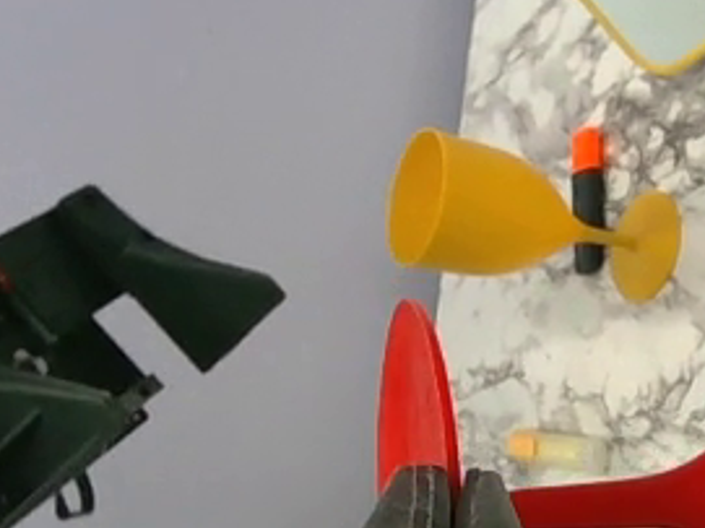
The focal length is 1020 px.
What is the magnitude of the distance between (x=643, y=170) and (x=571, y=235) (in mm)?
91

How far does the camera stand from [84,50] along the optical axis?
942 mm

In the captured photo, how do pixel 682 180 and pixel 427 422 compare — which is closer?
pixel 427 422

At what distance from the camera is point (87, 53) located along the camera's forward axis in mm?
943

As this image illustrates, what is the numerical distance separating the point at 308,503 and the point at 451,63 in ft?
1.51

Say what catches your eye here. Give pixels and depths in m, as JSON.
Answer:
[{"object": "marker", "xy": [586, 185], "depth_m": 0.714}]

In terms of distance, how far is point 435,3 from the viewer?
1.05 m

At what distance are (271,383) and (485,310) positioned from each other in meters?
0.22

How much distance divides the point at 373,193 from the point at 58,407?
0.66m

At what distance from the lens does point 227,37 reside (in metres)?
0.98

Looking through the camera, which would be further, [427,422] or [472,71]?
[472,71]

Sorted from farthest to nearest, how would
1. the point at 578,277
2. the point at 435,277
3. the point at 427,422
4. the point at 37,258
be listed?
the point at 435,277 → the point at 578,277 → the point at 37,258 → the point at 427,422

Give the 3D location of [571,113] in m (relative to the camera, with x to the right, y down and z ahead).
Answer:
(0.170, -0.117, 0.787)

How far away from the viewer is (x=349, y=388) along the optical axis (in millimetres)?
980

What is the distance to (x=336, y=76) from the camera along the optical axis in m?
1.01

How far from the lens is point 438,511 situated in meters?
0.12

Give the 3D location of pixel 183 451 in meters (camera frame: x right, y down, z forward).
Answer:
(-0.149, 0.168, 0.928)

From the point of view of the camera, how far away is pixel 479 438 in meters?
0.84
